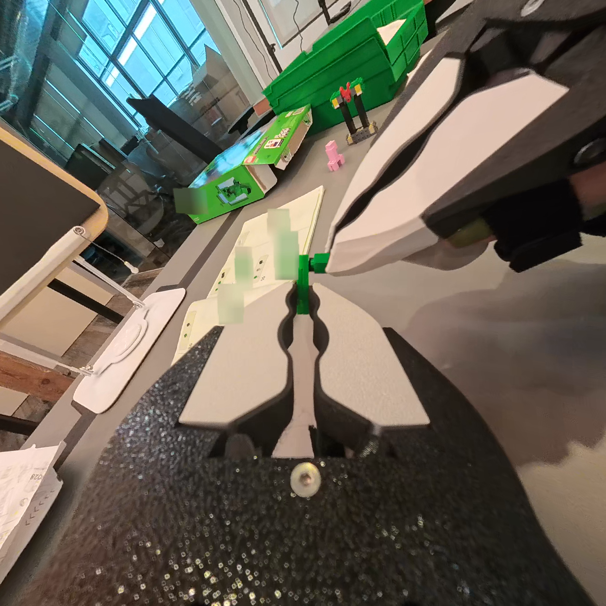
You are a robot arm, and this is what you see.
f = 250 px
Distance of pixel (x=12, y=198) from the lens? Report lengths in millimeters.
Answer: 342
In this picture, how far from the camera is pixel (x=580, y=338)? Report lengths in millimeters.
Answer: 141
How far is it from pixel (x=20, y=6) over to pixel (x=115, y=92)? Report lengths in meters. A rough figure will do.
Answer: 1.19
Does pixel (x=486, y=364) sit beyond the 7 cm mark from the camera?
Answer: Yep.
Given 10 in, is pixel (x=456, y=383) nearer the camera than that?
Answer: Yep.
